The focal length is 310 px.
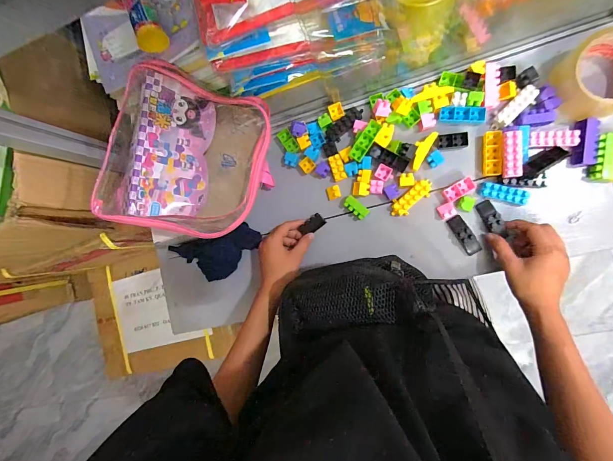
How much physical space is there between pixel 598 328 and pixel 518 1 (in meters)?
1.26

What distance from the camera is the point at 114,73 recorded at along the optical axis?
0.48 m

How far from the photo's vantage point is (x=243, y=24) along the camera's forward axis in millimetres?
370

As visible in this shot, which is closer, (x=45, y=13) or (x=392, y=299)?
(x=392, y=299)

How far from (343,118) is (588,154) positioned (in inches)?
12.97

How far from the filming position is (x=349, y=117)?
48.0cm

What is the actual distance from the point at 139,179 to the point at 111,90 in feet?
0.60

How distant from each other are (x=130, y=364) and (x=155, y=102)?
2.738ft

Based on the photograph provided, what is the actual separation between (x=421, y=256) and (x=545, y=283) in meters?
0.15

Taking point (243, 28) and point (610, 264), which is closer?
point (243, 28)

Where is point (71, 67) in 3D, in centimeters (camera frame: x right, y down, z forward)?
(-36.1, -24.9, 47.7)

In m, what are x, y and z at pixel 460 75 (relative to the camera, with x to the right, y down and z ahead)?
(0.220, -0.220, 0.437)

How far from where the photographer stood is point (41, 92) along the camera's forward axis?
0.43 m

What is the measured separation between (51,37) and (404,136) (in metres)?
0.53

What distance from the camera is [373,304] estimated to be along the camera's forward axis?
0.33 meters

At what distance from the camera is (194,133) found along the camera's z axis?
451 millimetres

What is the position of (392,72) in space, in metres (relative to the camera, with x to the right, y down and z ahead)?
(0.130, -0.236, 0.461)

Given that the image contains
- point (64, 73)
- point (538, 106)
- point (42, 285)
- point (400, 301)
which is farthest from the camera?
point (42, 285)

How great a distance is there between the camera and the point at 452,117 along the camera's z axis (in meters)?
0.45

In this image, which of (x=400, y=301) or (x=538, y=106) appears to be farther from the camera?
(x=538, y=106)

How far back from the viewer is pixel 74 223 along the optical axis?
1.656ft

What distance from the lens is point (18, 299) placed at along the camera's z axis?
908mm

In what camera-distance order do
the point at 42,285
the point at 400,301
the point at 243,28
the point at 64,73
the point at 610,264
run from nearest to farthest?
the point at 400,301 < the point at 243,28 < the point at 64,73 < the point at 42,285 < the point at 610,264
